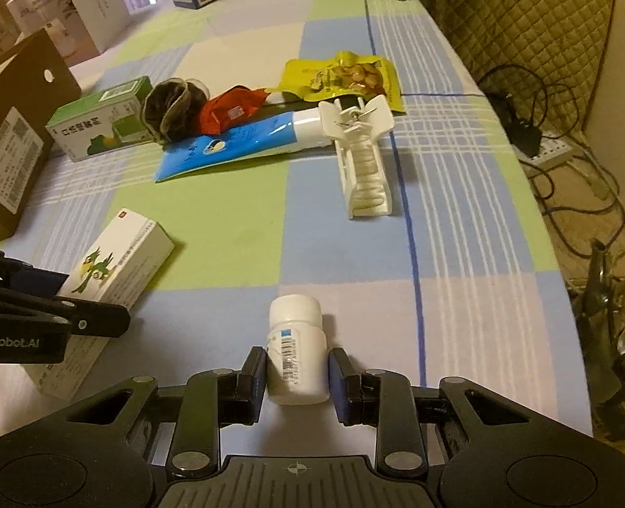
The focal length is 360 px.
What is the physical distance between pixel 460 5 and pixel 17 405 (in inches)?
30.17

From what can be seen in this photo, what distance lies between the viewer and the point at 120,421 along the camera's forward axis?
0.205 feet

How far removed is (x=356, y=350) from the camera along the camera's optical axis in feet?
0.558

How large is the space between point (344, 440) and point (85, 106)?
0.322 m

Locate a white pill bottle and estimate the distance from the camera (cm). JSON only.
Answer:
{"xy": [297, 354], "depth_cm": 13.0}

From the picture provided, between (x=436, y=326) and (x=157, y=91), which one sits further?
(x=157, y=91)

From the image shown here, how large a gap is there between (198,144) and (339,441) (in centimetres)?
23.0

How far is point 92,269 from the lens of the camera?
187 mm

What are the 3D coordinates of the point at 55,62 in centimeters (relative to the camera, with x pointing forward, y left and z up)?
(31.5, 30.9, 24.0)

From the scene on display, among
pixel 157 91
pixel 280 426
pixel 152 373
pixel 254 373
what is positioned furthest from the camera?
pixel 157 91

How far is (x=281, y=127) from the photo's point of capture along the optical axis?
0.231 m

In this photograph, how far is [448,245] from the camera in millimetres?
194

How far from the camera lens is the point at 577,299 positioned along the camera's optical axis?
0.466 metres

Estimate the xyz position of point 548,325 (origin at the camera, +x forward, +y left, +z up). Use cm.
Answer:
(15.9, -12.4, -3.6)

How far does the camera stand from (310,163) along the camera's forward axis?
0.241 meters

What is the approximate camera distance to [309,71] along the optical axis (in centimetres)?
29.0

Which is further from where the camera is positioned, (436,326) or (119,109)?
(119,109)

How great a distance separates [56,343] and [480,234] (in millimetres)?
223
